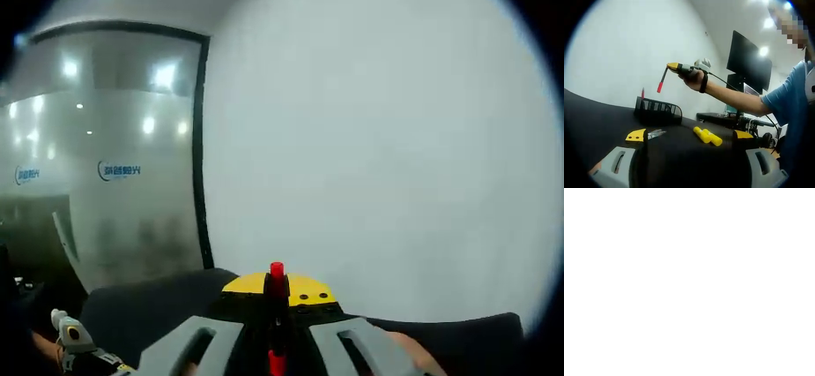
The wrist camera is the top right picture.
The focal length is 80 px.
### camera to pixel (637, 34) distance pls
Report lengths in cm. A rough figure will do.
Approx. 39 centimeters

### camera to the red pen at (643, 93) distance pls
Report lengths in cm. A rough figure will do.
Approx. 32 centimeters

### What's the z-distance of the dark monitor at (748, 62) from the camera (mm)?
Approx. 522 millimeters

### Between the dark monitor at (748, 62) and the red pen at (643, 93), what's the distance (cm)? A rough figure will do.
Approx. 75 centimeters

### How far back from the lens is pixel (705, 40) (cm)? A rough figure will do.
Approx. 131 centimeters

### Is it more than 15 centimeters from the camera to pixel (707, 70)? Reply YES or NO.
YES

